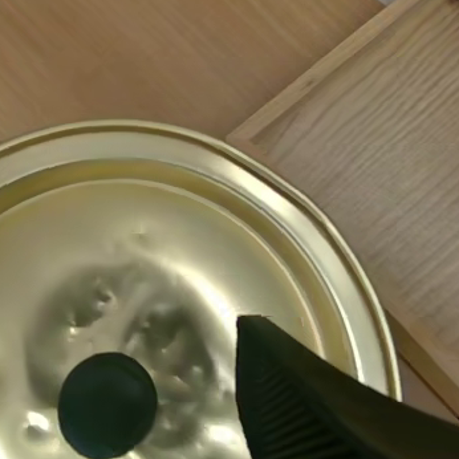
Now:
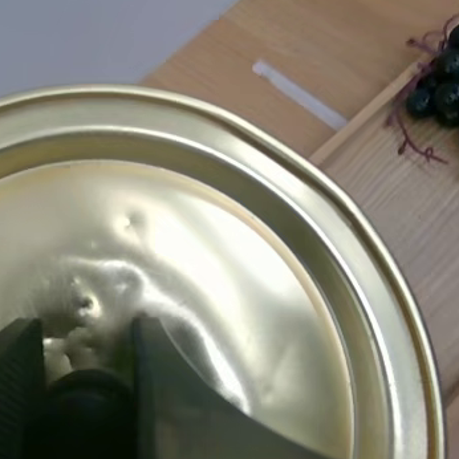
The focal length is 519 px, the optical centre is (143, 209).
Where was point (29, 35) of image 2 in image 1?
out of view
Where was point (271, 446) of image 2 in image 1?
on the gripper
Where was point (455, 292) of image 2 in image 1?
out of view
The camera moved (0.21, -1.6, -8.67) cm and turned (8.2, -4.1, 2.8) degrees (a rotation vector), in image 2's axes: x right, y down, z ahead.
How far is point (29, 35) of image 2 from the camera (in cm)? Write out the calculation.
Match in image 1: out of view, so can't triangulate
Estimated depth ~ 30.8 cm
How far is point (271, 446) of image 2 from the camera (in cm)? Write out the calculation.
Match in image 1: it moves with the camera, so can't triangulate
Estimated depth ~ 6.2 cm
